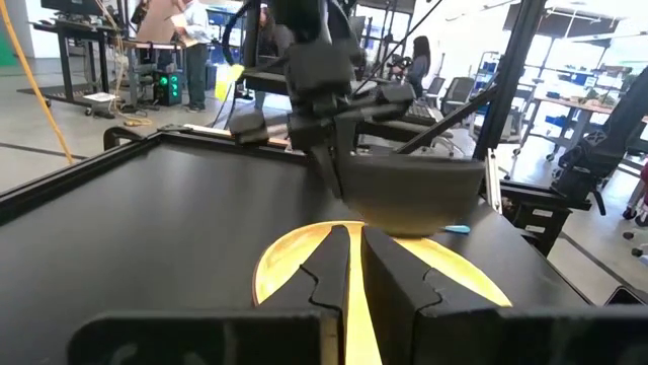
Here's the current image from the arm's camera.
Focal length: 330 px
- the point at (206, 203) distance from viewpoint: 50.1 cm
- point-to-point distance the point at (352, 103)–the point at (206, 203): 29.5 cm
- the point at (470, 69) depth (from camera): 396.0 cm
- distance camera to the point at (191, 288): 33.3 cm
- the point at (558, 64) camera depth: 402.6 cm
